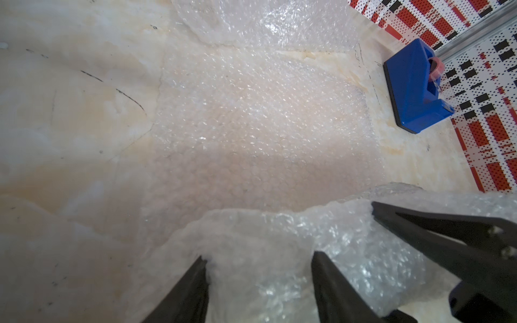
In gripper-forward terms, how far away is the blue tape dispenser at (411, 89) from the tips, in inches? The blue tape dispenser at (411, 89) is 11.2 in ahead.
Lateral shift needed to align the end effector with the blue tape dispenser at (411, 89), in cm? My estimate is 27.5 cm right.
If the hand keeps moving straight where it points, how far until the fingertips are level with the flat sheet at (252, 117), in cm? Still 12.5 cm.
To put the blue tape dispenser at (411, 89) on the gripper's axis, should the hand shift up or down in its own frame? In the gripper frame, pointing straight at the blue tape dispenser at (411, 89) requires the gripper to move up.
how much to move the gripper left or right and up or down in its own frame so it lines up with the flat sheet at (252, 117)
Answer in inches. The sideways and vertical offset from the gripper's axis to the flat sheet at (252, 117) is 0.3 in left and 1.6 in up.
